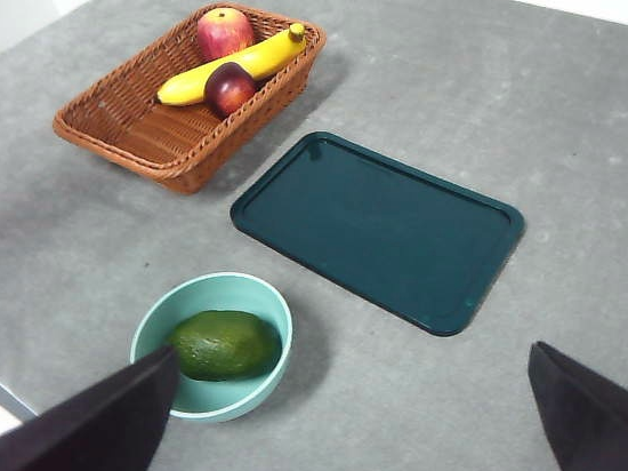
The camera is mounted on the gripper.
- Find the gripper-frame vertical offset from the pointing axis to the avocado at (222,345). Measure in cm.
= 14.6 down
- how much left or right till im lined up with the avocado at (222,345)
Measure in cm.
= 10.0 left
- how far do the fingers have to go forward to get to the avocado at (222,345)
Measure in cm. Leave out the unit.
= 22.9
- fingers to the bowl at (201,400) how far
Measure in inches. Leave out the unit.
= 12.5
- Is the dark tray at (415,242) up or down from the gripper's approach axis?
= down
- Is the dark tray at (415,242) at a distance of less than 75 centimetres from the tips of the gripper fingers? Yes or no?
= yes
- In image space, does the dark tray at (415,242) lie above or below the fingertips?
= above
